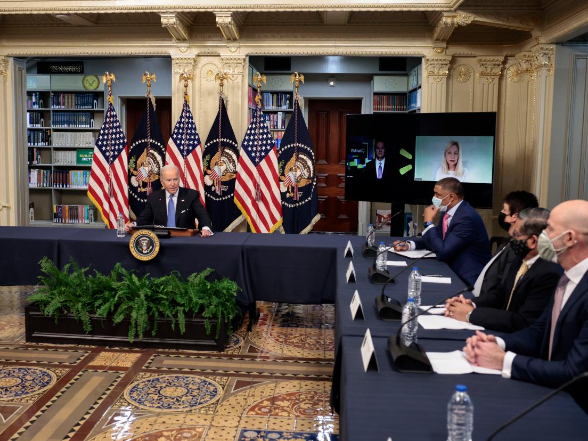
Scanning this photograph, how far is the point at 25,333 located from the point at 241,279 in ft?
5.73

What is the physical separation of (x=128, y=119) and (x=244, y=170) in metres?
4.76

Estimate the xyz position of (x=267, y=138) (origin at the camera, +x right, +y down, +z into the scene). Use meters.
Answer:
(-0.31, -0.94, 6.83)

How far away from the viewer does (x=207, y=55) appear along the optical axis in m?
6.99

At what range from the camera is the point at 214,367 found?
4025 mm

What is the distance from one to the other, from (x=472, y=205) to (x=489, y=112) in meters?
0.99

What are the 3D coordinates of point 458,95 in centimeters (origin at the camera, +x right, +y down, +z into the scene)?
(190, -144, 679)

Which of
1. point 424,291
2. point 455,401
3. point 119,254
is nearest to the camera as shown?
point 455,401

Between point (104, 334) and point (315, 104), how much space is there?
659 centimetres

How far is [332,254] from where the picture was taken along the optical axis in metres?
4.76

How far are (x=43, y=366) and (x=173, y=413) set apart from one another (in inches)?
49.0

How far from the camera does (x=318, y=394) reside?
141 inches

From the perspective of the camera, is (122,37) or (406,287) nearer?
(406,287)

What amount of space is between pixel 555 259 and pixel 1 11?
6463 mm

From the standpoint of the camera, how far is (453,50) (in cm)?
669

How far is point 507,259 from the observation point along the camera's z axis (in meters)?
3.25

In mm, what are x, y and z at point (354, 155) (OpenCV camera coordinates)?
(686, -733, 6646)

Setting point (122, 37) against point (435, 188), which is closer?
point (435, 188)

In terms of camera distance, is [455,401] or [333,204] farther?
[333,204]

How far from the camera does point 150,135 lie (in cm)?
712

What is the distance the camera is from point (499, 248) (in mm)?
3557

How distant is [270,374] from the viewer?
3902 millimetres

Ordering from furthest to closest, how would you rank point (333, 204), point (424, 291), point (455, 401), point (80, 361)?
point (333, 204)
point (80, 361)
point (424, 291)
point (455, 401)
